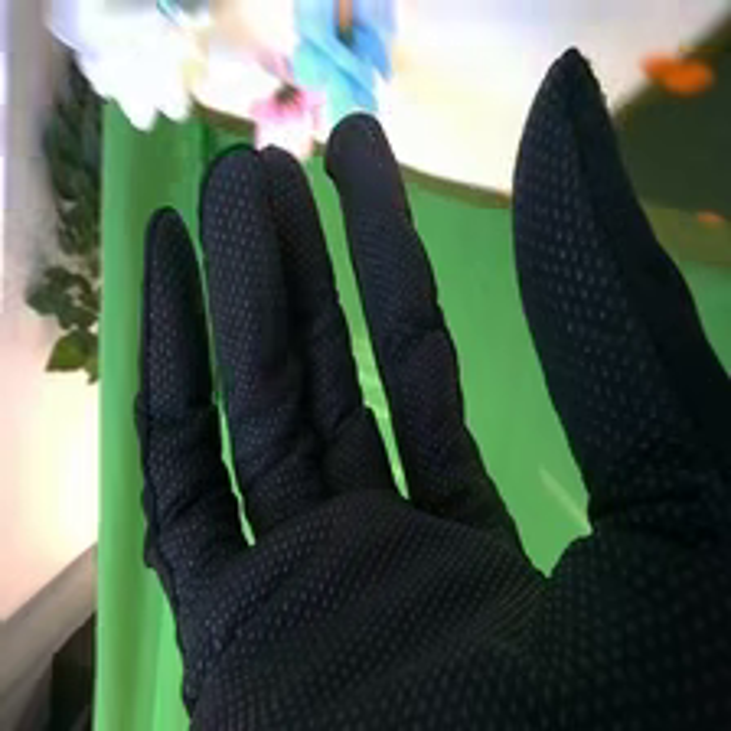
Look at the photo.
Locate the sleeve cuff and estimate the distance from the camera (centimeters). I can't tell, because I don't see any sleeve cuff.
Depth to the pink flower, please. That's 23.4 centimeters.
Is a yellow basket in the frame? No
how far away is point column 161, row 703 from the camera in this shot 92.0 centimeters from the camera.
